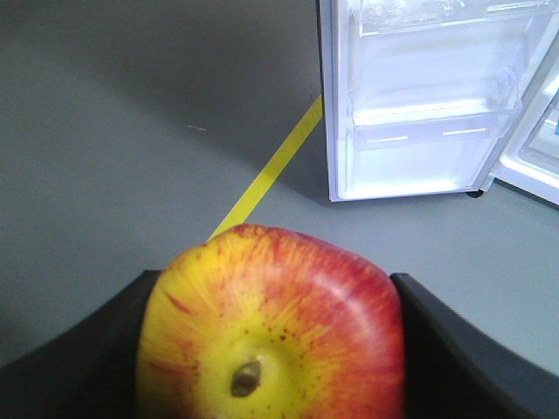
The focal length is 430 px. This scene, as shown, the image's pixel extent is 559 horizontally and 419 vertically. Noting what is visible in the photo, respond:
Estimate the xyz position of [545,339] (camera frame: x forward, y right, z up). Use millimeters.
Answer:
(994, 605, -335)

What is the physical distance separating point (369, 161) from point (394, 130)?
0.627 ft

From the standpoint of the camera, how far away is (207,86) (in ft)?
4.929

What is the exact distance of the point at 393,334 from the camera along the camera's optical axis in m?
0.102

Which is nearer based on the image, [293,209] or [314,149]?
[293,209]

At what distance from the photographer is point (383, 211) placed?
1.191 meters

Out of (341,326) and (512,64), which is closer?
(341,326)

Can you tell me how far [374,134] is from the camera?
0.801m

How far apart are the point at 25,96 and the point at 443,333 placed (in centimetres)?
183.2

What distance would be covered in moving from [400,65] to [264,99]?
0.768 meters

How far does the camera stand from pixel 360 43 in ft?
2.173

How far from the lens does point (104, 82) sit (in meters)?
1.578

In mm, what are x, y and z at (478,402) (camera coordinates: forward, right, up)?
(73, 33, -36)

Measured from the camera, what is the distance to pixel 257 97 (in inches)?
57.10

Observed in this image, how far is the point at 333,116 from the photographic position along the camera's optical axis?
2.662 feet

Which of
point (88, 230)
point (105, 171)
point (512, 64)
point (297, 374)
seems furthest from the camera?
point (105, 171)

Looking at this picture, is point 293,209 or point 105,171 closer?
point 293,209

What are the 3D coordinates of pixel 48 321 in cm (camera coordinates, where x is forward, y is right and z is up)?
(116.9, -62.6, -34.7)

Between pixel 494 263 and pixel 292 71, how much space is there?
87.1 cm

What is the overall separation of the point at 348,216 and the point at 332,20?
2.175ft

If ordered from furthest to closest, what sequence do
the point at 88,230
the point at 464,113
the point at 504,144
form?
1. the point at 88,230
2. the point at 504,144
3. the point at 464,113

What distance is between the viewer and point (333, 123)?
835 mm

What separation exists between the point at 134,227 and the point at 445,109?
910mm
